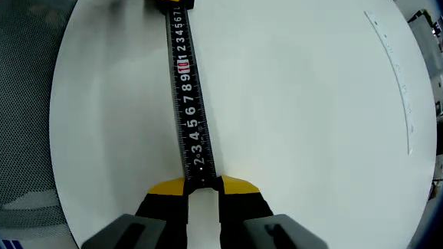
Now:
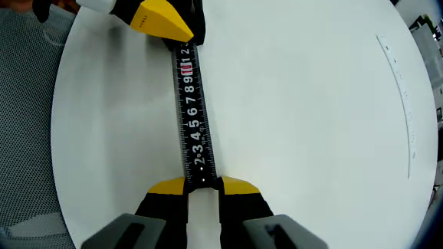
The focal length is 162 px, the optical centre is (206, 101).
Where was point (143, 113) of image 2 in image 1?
[137, 68]
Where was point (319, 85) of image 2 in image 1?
[303, 47]
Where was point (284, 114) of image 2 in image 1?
[269, 68]
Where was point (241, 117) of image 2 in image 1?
[227, 69]
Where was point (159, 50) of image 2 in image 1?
[155, 18]
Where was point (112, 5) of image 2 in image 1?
out of view
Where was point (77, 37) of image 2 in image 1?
[80, 15]
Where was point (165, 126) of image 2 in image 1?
[157, 78]
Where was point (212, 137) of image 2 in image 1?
[200, 86]
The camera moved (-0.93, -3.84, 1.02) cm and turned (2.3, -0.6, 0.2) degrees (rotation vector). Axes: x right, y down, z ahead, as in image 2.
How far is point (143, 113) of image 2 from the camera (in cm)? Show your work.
Same point in image 1: (137, 68)
Lens distortion: too large to triangulate
Estimated depth ~ 14.5 cm
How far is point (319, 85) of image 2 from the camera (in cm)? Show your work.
Same point in image 1: (303, 47)
Lens distortion: too large to triangulate
Estimated depth ~ 14.2 cm
